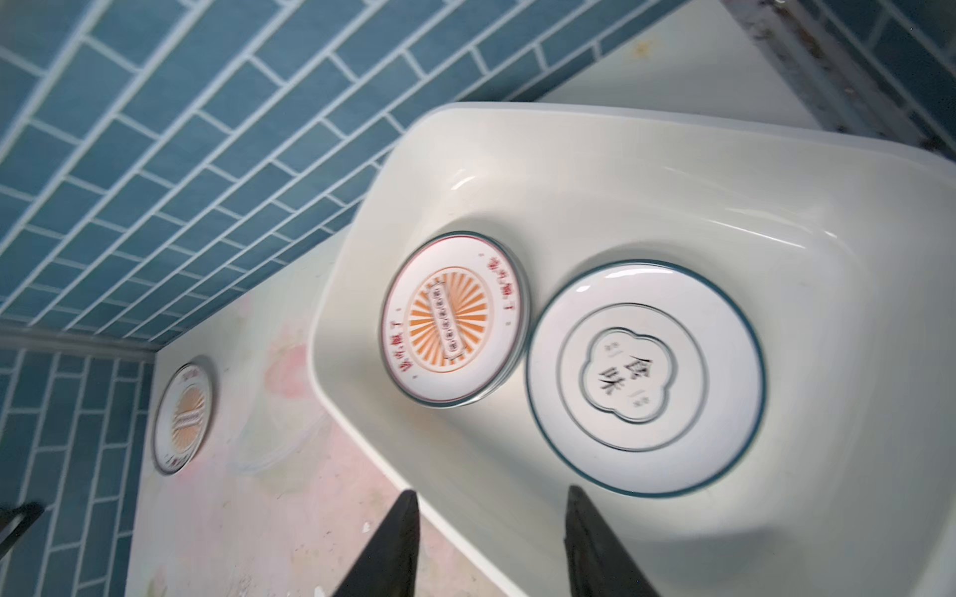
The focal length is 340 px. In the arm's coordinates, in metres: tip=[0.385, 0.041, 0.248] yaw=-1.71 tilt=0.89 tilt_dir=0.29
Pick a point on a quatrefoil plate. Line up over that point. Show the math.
Quatrefoil plate: at (643, 374)
Where the gripper would land: (604, 452)
Gap right in the image ≈ 0.038 m
Gap up in the image ≈ 0.061 m
Image right, in the arm's axes = (cos(yaw), sin(yaw)) = (cos(-1.71), sin(-1.71)) = (-0.139, -0.990)
Image up, in the arm's axes = (-sin(yaw), cos(yaw)) = (0.990, -0.139)
Move = gap right × image right + gap up × image up = 0.038 × (-0.139, -0.990) + 0.061 × (0.990, -0.139) = (0.055, -0.046) m
New position = tip + move = (0.385, 0.041) + (0.055, -0.046) = (0.440, -0.005) m
Length of the move = √(0.055² + (-0.046)²) = 0.072 m
Lined up to begin with (within 0.02 m)? 0.072 ≥ 0.02, so no
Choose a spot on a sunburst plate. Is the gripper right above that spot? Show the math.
Sunburst plate: at (454, 317)
Where the gripper would land: (604, 452)
Gap right in the image ≈ -0.141 m
Gap up in the image ≈ 0.126 m
Image right, in the arm's axes = (cos(yaw), sin(yaw)) = (cos(-1.71), sin(-1.71)) = (-0.139, -0.990)
Image up, in the arm's axes = (-sin(yaw), cos(yaw)) = (0.990, -0.139)
Move = gap right × image right + gap up × image up = -0.141 × (-0.139, -0.990) + 0.126 × (0.990, -0.139) = (0.144, 0.122) m
New position = tip + move = (0.385, 0.041) + (0.144, 0.122) = (0.529, 0.163) m
Length of the move = √(0.144² + 0.122²) = 0.189 m
Lined up (within 0.02 m)? 0.189 ≥ 0.02, so no
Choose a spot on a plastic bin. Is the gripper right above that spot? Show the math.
Plastic bin: at (621, 170)
Where the gripper would land: (604, 452)
Gap right in the image ≈ 0.043 m
Gap up in the image ≈ 0.231 m
Image right, in the arm's axes = (cos(yaw), sin(yaw)) = (cos(-1.71), sin(-1.71)) = (-0.139, -0.990)
Image up, in the arm's axes = (-sin(yaw), cos(yaw)) = (0.990, -0.139)
Move = gap right × image right + gap up × image up = 0.043 × (-0.139, -0.990) + 0.231 × (0.990, -0.139) = (0.223, -0.075) m
New position = tip + move = (0.385, 0.041) + (0.223, -0.075) = (0.608, -0.034) m
Length of the move = √(0.223² + (-0.075)²) = 0.235 m
Lined up (within 0.02 m)? 0.235 ≥ 0.02, so no
